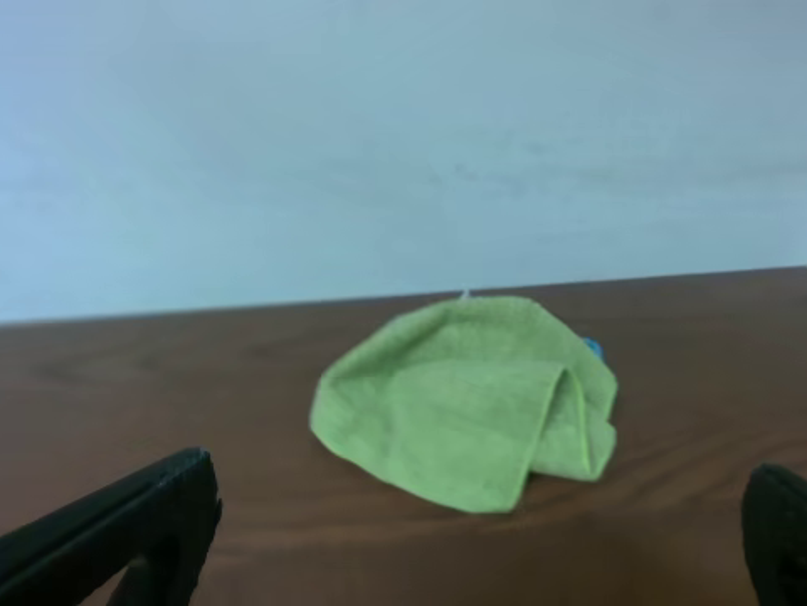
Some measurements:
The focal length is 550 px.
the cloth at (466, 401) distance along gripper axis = 27.7 cm
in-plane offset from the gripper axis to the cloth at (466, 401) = Left 1.0 cm and down 17.3 cm
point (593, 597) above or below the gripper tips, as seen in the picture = Below
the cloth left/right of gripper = Left
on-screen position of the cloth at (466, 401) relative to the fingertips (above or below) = Above
